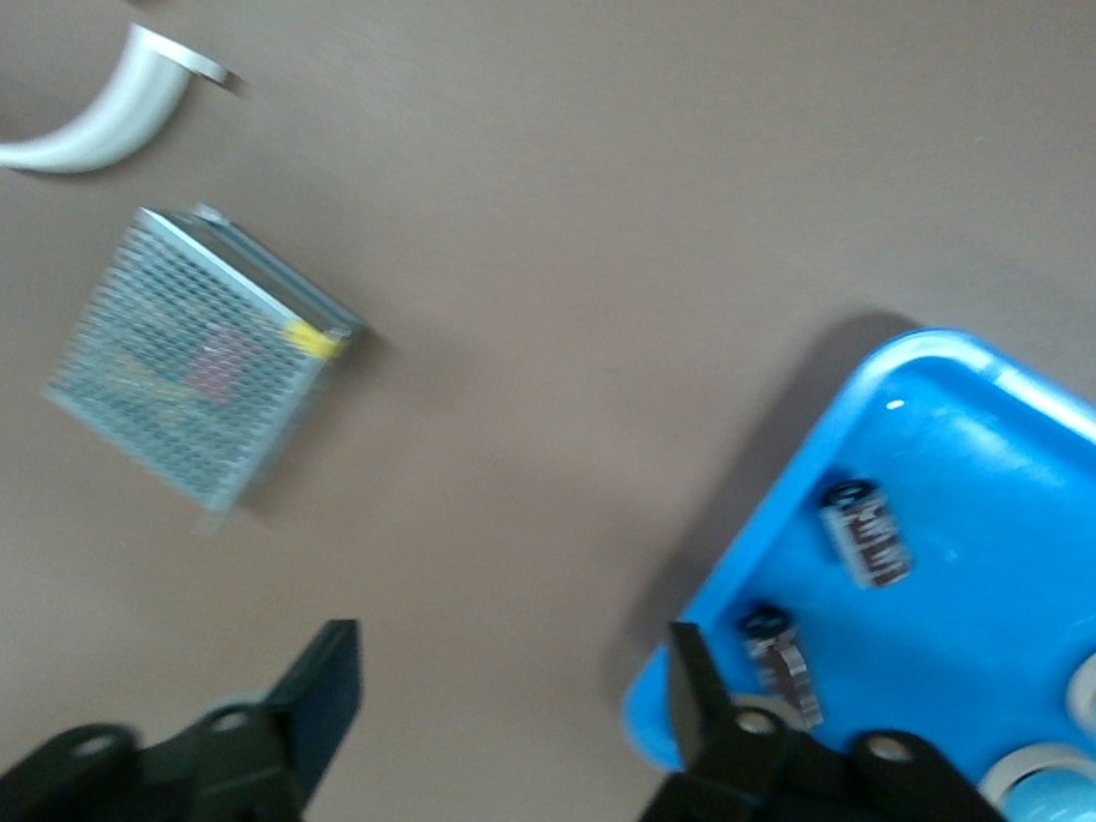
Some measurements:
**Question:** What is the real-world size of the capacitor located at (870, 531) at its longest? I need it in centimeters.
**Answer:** My estimate is 5 cm.

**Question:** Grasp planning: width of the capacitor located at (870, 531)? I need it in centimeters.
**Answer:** Roughly 3 cm.

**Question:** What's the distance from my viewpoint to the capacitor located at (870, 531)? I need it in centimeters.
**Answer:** 31 cm from the camera.

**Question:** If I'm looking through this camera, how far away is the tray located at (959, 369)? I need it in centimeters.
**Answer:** That's 29 cm.

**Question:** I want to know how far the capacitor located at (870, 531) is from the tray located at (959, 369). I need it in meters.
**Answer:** ~0.08 m

